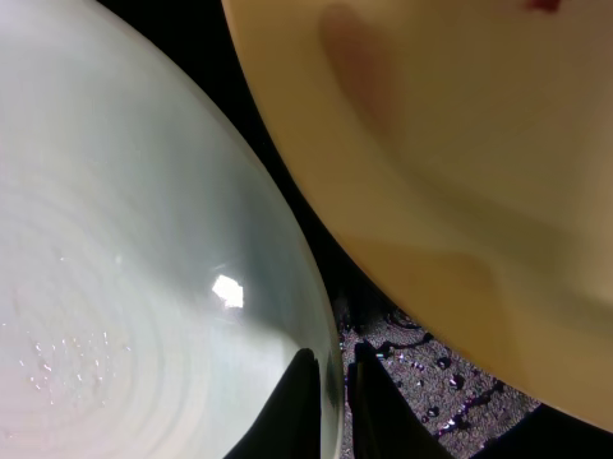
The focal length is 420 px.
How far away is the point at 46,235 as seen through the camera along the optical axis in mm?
103

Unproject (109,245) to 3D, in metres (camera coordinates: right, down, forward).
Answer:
(-0.048, 0.004, 0.102)

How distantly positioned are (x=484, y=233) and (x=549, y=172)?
0.017m

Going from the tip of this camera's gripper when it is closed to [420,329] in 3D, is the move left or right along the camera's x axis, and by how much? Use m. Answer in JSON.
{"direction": "right", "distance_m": 0.024}

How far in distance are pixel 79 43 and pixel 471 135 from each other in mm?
83

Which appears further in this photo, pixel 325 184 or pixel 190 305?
pixel 190 305

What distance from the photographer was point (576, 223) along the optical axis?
7.8 cm

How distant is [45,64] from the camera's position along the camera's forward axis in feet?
0.297

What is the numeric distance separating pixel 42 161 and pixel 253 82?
2.35 inches

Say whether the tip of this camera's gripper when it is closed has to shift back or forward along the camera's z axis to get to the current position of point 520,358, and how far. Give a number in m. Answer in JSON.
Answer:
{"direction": "back", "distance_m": 0.019}

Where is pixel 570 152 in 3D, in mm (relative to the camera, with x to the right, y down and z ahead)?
(50, -15, 76)

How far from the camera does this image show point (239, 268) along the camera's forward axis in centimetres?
9.9

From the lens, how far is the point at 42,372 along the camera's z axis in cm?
11.4

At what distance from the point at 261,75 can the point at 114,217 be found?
0.173ft

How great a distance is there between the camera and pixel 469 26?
73mm

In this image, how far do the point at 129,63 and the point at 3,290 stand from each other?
68 millimetres

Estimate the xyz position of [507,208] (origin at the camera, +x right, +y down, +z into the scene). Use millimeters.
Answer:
(40, -4, 80)

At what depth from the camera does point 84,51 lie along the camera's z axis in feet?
0.291

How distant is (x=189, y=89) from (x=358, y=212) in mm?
45

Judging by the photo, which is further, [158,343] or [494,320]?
[158,343]

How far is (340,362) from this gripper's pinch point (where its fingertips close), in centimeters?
0.6

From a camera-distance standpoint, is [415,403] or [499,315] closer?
[499,315]

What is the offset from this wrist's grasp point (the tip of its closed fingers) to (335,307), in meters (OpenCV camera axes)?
(0.003, -0.015, 0.007)

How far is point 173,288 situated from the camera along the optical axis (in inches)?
4.04

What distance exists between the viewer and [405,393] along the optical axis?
0.348ft
